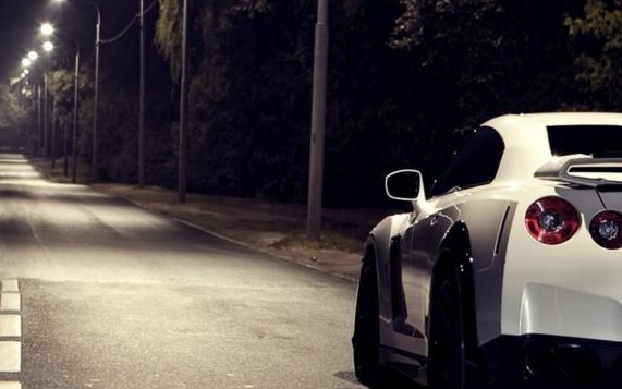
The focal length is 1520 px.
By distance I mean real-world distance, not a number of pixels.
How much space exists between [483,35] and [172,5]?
33.7 metres

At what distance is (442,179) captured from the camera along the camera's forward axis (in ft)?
28.2

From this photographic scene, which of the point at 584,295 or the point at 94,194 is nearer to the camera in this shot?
the point at 584,295

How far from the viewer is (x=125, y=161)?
242 ft

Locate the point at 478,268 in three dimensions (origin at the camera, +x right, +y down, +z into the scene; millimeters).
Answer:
(762, 336, 6893)

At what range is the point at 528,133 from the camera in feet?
24.7

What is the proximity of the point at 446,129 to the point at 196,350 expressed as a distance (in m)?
25.4

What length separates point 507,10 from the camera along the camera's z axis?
25.1m

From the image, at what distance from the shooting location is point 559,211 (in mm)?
6686

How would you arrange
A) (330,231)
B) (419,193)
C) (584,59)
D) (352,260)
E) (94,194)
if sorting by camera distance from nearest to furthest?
1. (419,193)
2. (584,59)
3. (352,260)
4. (330,231)
5. (94,194)

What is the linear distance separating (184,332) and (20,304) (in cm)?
252

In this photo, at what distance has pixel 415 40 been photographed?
87.5 ft

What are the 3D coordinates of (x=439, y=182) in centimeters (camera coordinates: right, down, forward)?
(73, -7, 861)

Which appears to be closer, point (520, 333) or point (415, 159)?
point (520, 333)

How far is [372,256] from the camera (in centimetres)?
908

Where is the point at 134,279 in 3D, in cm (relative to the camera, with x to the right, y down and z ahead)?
(-194, 94, 1673)

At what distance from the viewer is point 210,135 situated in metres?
55.6

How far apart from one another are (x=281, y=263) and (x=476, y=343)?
558 inches

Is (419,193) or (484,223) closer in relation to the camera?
(484,223)

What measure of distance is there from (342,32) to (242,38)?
10.5m

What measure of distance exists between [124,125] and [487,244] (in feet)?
232

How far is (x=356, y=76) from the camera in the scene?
43.2 metres

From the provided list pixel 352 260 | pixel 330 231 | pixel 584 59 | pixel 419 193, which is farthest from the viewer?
pixel 330 231
